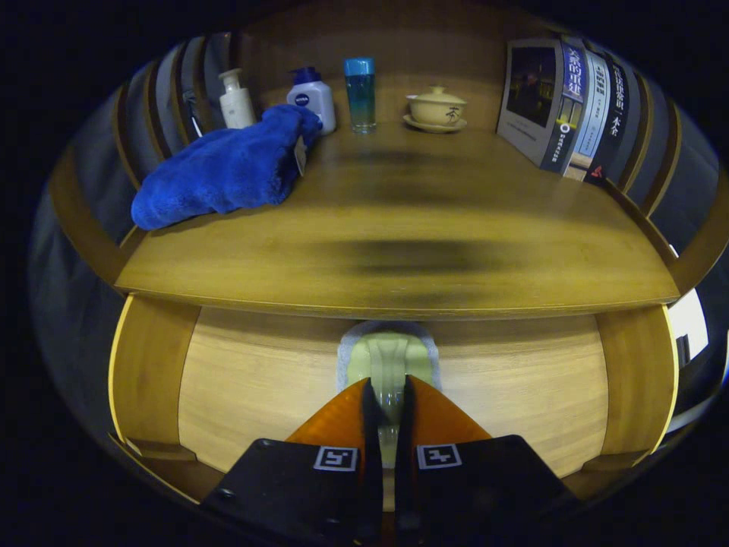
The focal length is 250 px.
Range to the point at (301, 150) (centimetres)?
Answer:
The depth is 20.9 centimeters.
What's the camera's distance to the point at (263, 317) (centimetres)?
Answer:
The camera is 24.8 centimeters from the point at (263, 317).
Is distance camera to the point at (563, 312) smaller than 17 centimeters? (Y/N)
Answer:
Y.
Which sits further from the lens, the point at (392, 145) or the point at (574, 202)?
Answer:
The farther one is the point at (392, 145).
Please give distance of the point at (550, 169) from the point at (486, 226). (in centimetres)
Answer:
Around 18.3 centimeters.
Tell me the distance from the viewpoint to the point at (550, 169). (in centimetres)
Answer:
20.9 centimeters from the camera.
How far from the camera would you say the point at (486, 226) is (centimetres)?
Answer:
About 15.3 centimeters.
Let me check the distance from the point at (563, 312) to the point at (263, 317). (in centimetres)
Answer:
26.6 centimeters
